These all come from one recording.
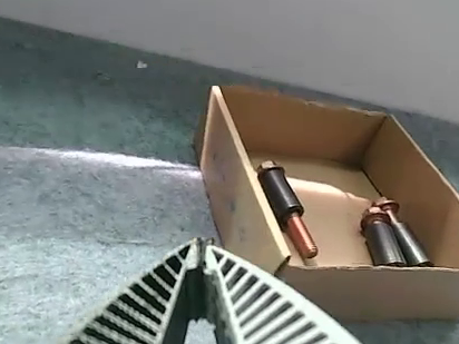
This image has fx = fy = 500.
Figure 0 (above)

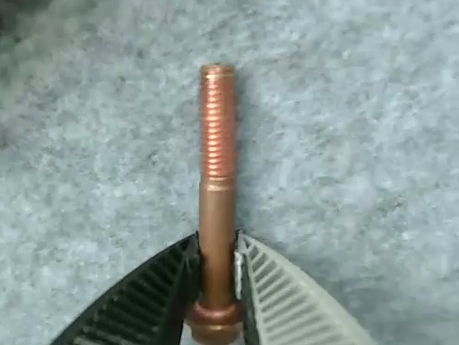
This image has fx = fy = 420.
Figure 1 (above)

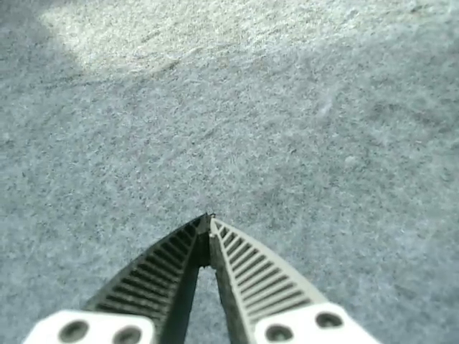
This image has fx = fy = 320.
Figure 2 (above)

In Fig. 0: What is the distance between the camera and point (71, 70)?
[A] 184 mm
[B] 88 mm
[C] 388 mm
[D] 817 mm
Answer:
[C] 388 mm
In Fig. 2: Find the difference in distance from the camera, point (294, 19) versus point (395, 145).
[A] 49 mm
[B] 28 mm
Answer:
[B] 28 mm
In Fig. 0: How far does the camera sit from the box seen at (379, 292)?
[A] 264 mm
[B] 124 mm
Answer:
[A] 264 mm
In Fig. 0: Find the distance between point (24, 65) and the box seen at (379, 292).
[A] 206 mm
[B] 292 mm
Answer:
[B] 292 mm
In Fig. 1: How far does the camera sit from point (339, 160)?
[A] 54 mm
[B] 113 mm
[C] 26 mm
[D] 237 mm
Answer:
[B] 113 mm
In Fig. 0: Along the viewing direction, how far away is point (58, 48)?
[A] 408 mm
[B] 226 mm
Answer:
[A] 408 mm
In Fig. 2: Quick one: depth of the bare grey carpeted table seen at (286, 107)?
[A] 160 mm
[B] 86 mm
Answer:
[A] 160 mm
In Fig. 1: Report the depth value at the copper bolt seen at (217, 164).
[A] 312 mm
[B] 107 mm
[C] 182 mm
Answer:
[B] 107 mm
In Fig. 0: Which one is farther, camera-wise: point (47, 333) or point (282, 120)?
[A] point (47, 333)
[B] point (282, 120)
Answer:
[B] point (282, 120)
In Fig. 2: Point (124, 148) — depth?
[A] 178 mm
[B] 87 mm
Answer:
[A] 178 mm
